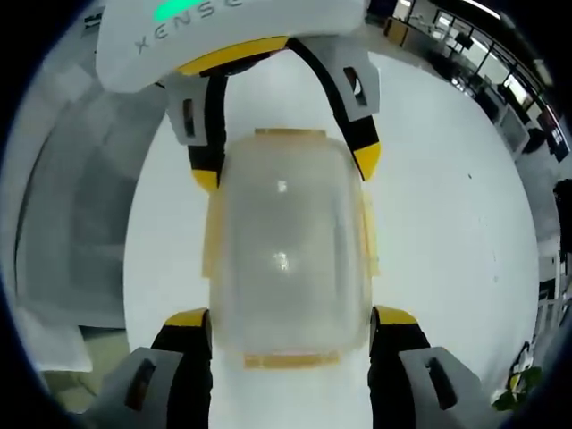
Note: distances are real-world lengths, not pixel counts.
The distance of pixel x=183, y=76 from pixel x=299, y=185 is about 12.5 cm.
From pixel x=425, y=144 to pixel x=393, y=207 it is 17.1 cm.
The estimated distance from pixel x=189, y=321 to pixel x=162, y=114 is 36.8 cm.
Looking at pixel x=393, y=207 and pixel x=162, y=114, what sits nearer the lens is pixel x=393, y=207.
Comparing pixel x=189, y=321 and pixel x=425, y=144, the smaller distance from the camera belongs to pixel x=189, y=321.
